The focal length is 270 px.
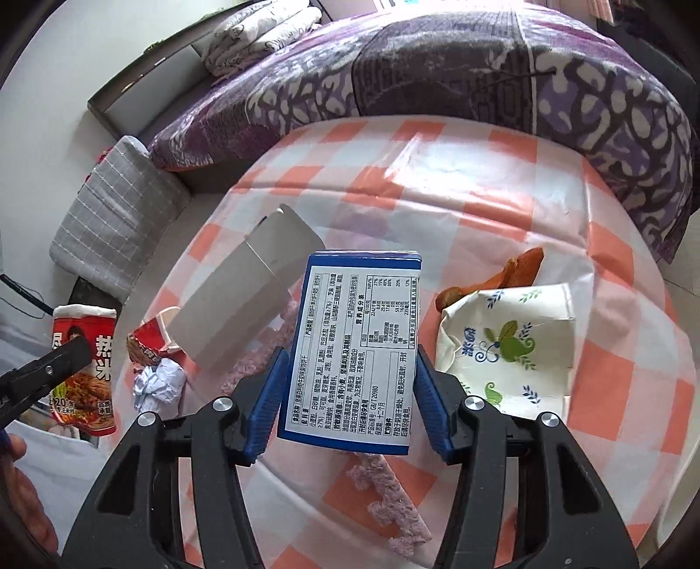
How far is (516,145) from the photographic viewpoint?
0.218 metres

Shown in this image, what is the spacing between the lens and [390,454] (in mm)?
92

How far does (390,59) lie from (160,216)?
1223 millimetres

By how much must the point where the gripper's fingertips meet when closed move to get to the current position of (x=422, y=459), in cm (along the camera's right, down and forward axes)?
(4.3, 6.8, 0.5)

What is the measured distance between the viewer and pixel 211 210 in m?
0.958

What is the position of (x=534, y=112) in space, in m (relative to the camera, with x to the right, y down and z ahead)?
(0.222, -0.209, 0.216)

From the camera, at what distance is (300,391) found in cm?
10.8

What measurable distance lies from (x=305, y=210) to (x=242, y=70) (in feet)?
5.050

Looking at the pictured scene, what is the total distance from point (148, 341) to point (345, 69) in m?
0.459

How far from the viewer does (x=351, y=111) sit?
1.201ft

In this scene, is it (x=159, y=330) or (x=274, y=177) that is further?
(x=274, y=177)

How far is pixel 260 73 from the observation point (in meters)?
0.525

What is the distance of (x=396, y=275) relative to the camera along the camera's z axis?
0.125m

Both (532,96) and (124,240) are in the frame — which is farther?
(124,240)

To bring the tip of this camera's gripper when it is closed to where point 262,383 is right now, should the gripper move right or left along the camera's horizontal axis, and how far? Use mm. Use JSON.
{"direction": "left", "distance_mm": 33}

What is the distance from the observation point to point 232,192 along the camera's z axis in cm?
36.3

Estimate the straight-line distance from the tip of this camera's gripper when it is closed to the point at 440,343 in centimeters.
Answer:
4.7

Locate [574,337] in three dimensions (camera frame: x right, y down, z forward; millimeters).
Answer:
(112, 26, 98)

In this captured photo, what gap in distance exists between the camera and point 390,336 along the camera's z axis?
113 millimetres

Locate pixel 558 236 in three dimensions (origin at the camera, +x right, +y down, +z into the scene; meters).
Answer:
(0.155, -0.037, 0.154)

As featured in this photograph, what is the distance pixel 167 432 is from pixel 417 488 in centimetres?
14.0

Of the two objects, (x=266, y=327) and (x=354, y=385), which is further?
(x=266, y=327)

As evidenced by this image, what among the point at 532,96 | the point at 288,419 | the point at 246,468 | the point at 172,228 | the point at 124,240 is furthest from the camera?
the point at 172,228

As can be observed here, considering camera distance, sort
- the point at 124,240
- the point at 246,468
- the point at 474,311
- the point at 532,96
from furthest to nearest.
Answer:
the point at 124,240, the point at 532,96, the point at 246,468, the point at 474,311

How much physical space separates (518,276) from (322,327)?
4.73 inches

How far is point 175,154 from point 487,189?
1.071m

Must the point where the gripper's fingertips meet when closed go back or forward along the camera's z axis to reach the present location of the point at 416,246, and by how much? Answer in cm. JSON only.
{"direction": "forward", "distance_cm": 7.2}
